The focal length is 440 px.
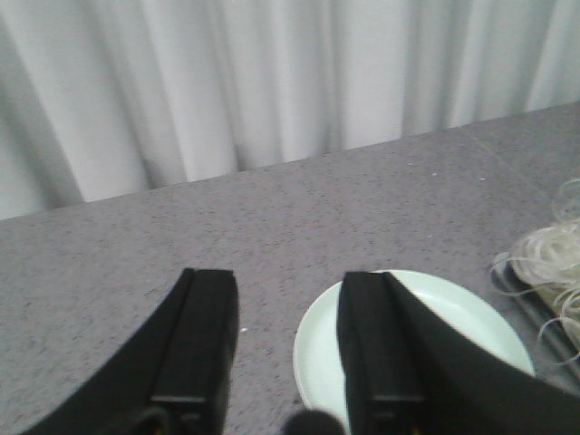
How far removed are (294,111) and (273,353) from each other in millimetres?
321

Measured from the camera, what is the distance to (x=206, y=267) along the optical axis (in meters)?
0.466

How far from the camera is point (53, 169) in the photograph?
600 mm

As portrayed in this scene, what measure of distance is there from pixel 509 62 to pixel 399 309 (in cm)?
68.3

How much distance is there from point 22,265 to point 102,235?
8.8 cm

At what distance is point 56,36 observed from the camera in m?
0.473

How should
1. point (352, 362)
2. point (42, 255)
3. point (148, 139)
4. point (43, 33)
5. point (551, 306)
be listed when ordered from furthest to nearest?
point (148, 139), point (42, 255), point (43, 33), point (551, 306), point (352, 362)

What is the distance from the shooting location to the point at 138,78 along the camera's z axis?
21.86 inches

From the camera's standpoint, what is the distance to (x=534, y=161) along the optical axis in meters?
0.584

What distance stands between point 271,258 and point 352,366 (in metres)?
0.390

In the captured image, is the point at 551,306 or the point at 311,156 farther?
the point at 311,156

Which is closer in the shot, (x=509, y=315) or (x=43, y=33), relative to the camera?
(x=509, y=315)

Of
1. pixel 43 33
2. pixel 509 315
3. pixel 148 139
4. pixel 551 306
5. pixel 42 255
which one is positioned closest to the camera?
pixel 551 306

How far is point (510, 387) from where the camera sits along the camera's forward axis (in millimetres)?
68

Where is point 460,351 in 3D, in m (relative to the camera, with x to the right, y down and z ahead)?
(0.030, 0.027, 0.078)

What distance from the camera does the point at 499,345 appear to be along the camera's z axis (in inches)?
14.47

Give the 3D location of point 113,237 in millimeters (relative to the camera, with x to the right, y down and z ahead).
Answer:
(-208, 48, 526)

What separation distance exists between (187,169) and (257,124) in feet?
0.382

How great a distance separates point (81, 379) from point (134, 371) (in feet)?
1.205

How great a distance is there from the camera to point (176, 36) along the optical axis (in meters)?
0.496

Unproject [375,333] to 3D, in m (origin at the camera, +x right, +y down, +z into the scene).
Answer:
(0.017, 0.028, 0.091)

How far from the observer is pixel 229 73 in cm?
57.4
